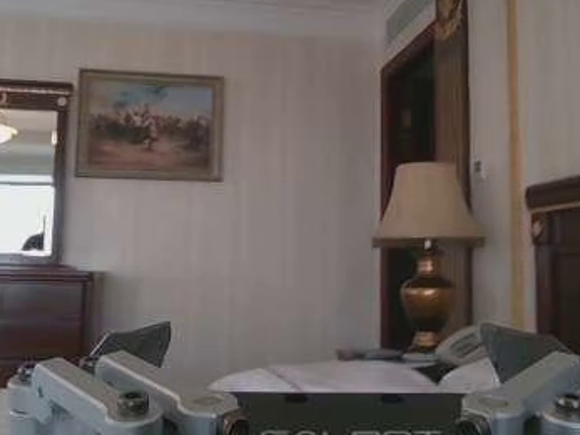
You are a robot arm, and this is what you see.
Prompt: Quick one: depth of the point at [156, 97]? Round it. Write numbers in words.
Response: Three hundred sixty-four centimetres.

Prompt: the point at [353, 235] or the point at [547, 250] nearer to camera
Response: The point at [547, 250].

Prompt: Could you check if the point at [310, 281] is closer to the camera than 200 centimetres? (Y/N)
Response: N.

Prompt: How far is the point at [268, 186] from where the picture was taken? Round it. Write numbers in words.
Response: Three hundred seventy-two centimetres.

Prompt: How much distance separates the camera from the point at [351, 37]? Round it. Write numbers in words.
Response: Three hundred eighty-nine centimetres.

